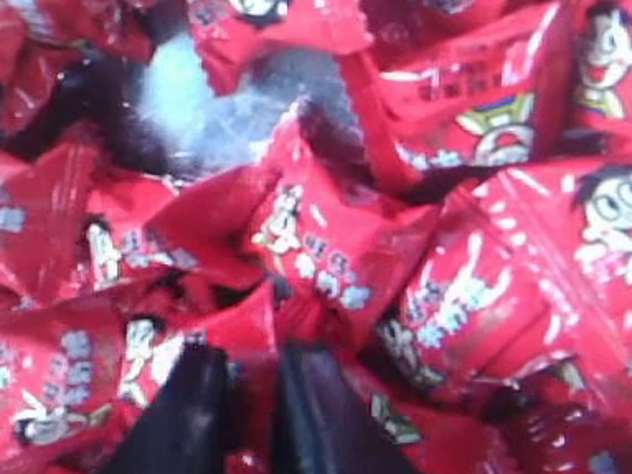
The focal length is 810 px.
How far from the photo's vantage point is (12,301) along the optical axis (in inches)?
5.82

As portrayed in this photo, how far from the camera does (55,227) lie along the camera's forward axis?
14.1 centimetres

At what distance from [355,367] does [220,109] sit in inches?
2.03

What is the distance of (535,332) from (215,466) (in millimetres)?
56

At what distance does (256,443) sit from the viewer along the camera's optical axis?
11.1 centimetres

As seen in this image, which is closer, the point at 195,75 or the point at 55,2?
the point at 55,2

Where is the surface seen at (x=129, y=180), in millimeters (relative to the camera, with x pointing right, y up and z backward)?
(-34, 10, -144)

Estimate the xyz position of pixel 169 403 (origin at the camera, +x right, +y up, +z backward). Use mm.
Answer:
(-17, -19, -96)

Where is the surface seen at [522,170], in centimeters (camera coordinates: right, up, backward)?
(3.0, 1.0, -12.0)

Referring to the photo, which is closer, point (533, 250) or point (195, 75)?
point (533, 250)

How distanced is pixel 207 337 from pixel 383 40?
0.171 feet

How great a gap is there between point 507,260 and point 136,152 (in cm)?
7.2

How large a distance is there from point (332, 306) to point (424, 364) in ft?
0.057

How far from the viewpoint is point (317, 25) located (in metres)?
0.114

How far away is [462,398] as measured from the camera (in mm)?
134

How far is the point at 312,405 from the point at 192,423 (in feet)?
0.047

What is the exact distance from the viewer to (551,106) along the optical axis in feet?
0.382

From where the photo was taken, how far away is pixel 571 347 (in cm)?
12.3

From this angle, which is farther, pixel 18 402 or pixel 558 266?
pixel 18 402

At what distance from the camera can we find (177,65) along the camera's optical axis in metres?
0.145

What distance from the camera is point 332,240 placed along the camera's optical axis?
12.7cm
